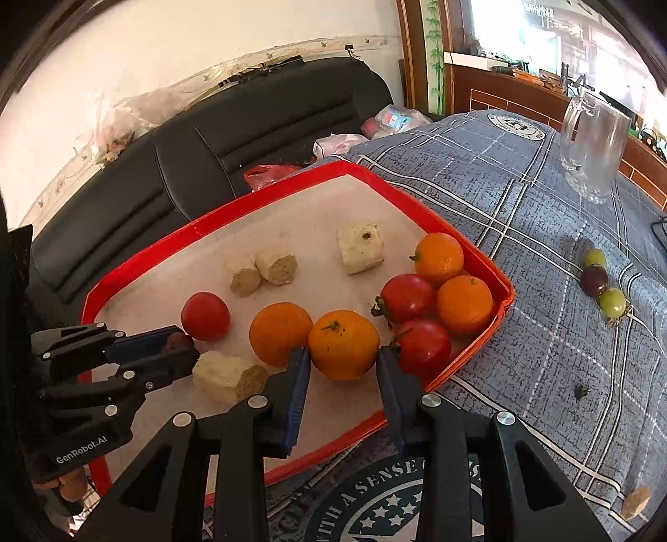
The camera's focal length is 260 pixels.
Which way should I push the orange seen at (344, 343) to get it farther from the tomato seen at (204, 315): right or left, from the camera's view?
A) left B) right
B

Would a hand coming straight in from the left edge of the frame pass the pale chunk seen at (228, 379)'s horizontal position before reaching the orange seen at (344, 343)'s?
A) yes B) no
A

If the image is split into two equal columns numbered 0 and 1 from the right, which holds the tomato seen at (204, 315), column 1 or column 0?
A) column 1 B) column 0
A

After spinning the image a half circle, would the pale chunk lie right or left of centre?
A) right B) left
A

